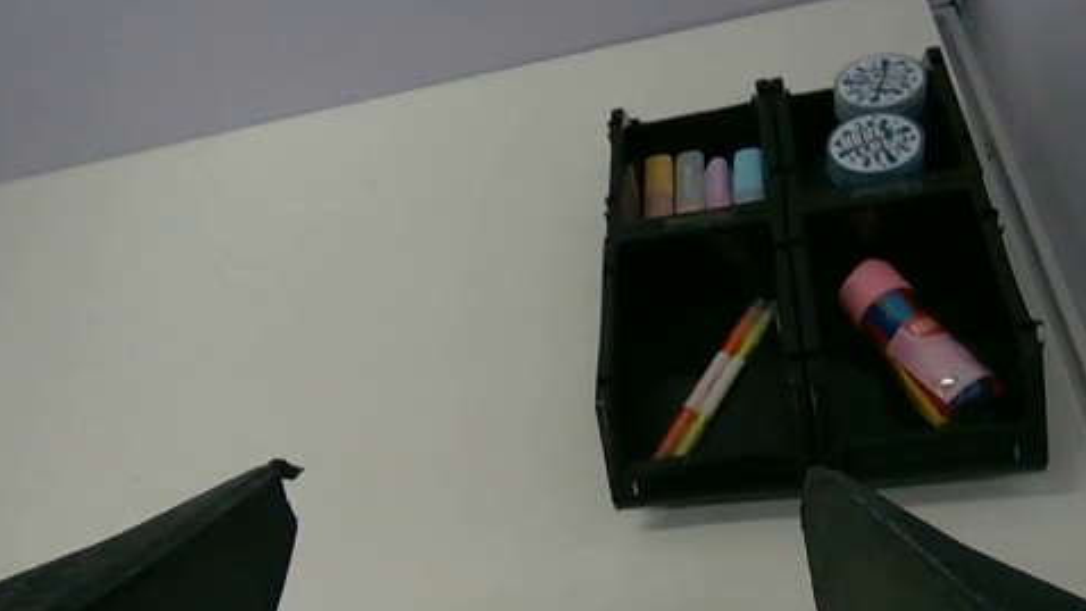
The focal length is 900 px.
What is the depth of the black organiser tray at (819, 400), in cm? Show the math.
Physical size ≈ 23.6 cm
Edge pixels: (603, 314), (1008, 257)
Size in the image = √((1008 − 603)² + (314 − 257)²) = 409 px
Depth = focal length × physical size / size in the image = 900 × 23.6 / 409 = 51.9 cm
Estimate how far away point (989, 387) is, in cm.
50.6
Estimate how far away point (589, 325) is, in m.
0.67
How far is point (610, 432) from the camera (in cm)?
52.2
